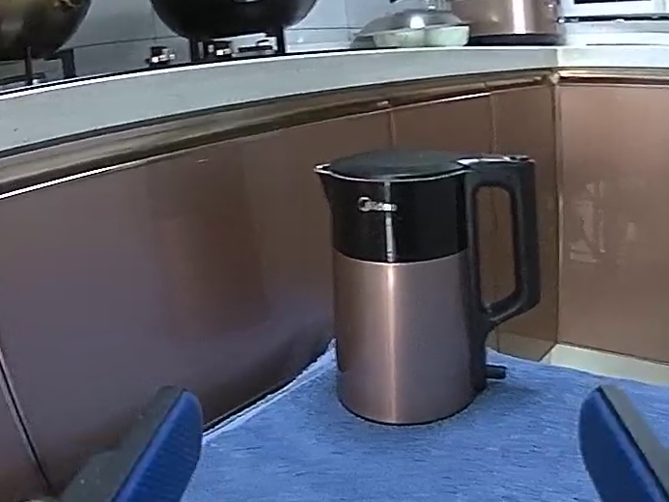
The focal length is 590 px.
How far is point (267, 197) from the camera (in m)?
0.639
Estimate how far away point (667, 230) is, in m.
1.172
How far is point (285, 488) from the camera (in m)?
0.450
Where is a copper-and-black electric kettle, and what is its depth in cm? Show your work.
Pixel: (412, 315)
Opposite edges: (334, 293), (539, 274)
Size in the image = √((539 − 334)² + (293 − 274)²) = 206 px
Real size ≈ 19.2 cm
Depth = focal length × real size / size in the image = 590 × 19.2 / 206 = 55.0 cm
